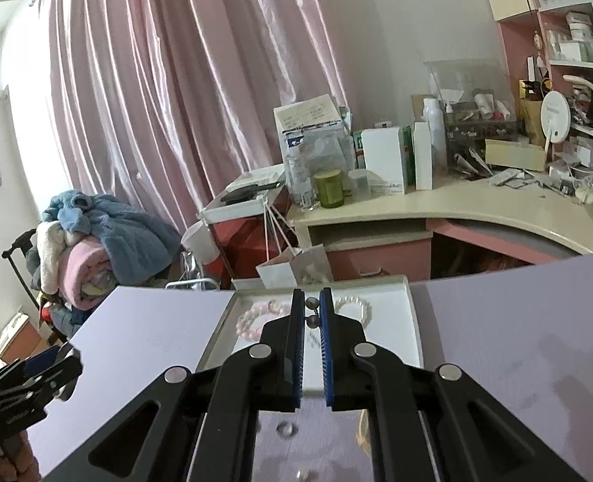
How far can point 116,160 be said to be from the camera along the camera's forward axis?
1157mm

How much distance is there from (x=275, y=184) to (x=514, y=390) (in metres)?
0.695

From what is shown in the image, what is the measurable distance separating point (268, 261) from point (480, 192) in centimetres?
63.2

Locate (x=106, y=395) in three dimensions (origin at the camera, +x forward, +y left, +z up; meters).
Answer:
(0.340, 0.340, -0.276)

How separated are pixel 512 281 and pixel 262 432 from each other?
1.395 ft

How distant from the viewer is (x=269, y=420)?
28.0 centimetres

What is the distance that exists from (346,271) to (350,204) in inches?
8.12

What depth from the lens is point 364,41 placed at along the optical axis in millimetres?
790

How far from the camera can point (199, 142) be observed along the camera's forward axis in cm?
101.7

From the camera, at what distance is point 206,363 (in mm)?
363

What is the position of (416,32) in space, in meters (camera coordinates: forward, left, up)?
(0.728, -0.435, 0.774)

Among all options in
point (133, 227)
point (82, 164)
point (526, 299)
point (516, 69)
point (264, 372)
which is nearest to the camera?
point (264, 372)

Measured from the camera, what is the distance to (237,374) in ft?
0.221

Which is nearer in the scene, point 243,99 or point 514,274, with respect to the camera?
point 514,274

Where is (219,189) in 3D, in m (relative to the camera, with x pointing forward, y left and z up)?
(1.119, 0.330, 0.214)

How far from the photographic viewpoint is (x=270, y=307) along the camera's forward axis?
1.449 ft

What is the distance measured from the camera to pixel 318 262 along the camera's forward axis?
2.518 feet

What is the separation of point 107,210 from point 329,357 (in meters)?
1.316

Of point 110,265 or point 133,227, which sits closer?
point 110,265

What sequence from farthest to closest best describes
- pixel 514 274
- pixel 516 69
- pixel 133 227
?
pixel 133 227 → pixel 516 69 → pixel 514 274

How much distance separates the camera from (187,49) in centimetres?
86.1

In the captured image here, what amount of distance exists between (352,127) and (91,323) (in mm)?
948

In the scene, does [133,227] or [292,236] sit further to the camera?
[133,227]
